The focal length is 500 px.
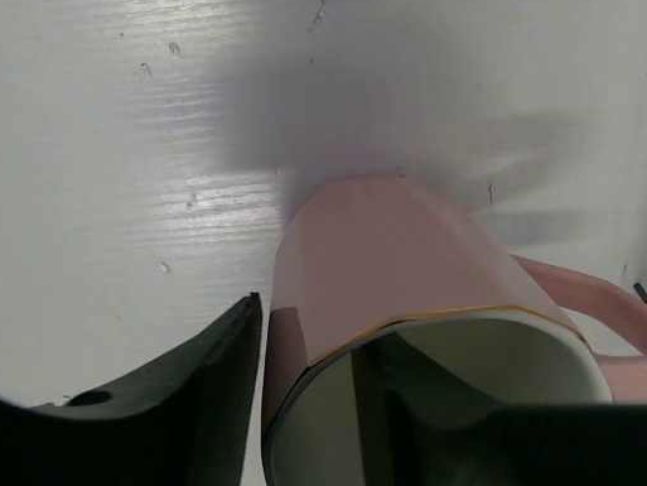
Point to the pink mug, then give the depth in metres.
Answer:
[389, 258], 0.125 metres

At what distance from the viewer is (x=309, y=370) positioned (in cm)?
10.1

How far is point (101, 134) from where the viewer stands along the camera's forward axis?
182 millimetres

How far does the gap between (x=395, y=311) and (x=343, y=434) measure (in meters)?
0.065

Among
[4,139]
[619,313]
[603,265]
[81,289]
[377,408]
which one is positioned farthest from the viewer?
[603,265]

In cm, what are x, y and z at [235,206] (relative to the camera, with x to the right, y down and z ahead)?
(-3.6, -1.5, 20.1)

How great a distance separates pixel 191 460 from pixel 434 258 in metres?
0.073

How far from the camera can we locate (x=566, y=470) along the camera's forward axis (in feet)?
0.100

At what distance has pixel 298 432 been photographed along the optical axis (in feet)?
0.435

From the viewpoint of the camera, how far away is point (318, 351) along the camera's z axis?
4.02 inches

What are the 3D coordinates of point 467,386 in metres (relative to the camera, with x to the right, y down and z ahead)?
(0.024, 0.024, 0.082)

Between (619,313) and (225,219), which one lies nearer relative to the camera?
(619,313)

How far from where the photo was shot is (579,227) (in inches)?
8.71

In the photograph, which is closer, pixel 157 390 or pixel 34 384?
pixel 157 390

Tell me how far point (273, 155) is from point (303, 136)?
14 mm

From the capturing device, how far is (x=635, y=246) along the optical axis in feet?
0.750

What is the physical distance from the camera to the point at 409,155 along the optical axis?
0.650 feet

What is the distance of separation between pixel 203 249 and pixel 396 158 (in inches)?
3.47
